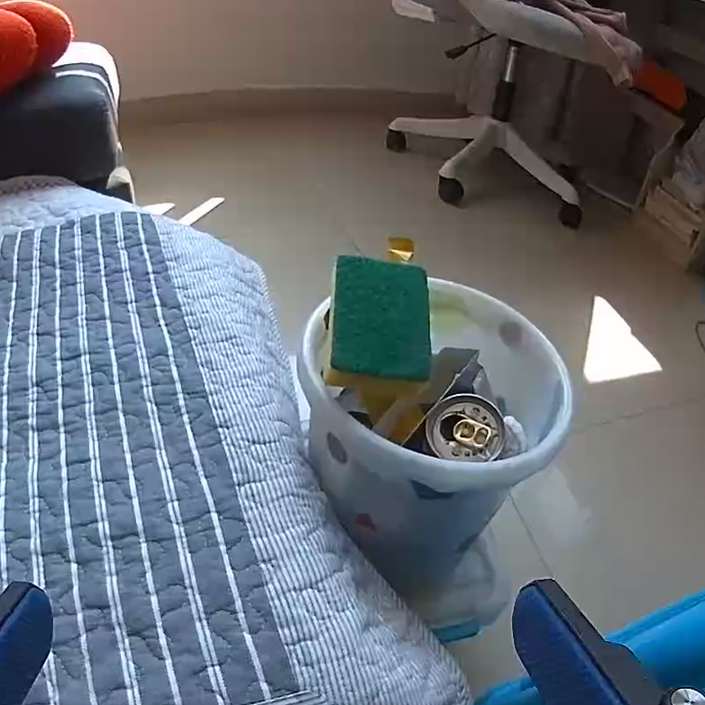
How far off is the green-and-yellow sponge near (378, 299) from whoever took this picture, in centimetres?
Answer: The camera is 32.7 centimetres from the green-and-yellow sponge near (378, 299).
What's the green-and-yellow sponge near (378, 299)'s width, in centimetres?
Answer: Probably around 5.9 centimetres.
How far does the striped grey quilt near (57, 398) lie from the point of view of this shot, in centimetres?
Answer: Approximately 37.5 centimetres.
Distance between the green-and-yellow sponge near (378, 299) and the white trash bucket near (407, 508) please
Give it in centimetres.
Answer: Approximately 13.0 centimetres.
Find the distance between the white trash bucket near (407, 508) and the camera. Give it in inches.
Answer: Its depth is about 13.4 inches.
